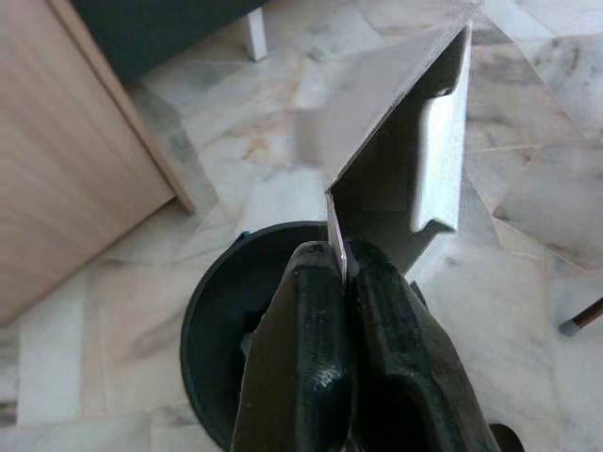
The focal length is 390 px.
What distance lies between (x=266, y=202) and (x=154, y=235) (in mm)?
239

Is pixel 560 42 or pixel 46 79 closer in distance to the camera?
pixel 46 79

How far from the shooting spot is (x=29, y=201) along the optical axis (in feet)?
1.674

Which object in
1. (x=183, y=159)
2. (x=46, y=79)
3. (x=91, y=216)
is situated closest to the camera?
(x=46, y=79)

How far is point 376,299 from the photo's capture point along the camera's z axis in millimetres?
66

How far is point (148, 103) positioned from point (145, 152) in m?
0.363

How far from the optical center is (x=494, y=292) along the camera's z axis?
72.8 centimetres

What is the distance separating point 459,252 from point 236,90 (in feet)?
2.015

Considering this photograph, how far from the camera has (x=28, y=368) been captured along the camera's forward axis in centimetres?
68.2

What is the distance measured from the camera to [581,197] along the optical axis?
0.826m

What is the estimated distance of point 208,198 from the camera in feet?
2.657

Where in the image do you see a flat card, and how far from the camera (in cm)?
(415, 161), 9.2 cm

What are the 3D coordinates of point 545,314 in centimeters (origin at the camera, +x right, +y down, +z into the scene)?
(45.1, 16.5, 71.3)

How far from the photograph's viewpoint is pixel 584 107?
2.953 feet

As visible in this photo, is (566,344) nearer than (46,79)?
No

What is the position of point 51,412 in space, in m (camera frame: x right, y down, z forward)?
(-0.429, 0.318, 0.651)

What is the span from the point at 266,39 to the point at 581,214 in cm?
83.1

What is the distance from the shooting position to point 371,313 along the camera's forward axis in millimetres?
64
